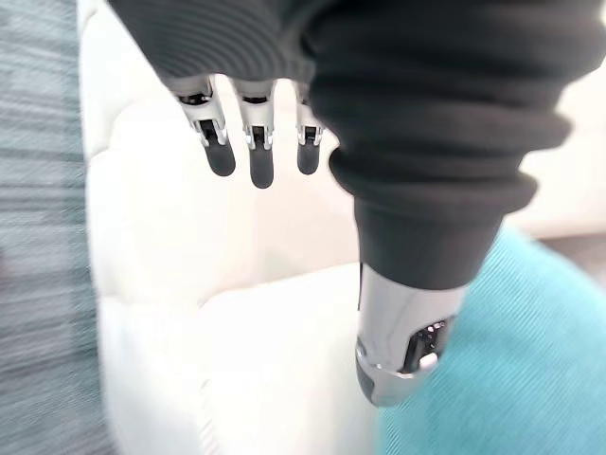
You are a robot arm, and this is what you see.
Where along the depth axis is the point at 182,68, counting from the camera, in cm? 7.3 cm
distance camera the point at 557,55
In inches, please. 1.7 in
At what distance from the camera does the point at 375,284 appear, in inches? 2.7 in
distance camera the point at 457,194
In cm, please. 5.3 cm
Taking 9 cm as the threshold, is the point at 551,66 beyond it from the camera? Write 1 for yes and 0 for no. 0
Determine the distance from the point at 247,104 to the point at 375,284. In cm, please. 9.8 cm
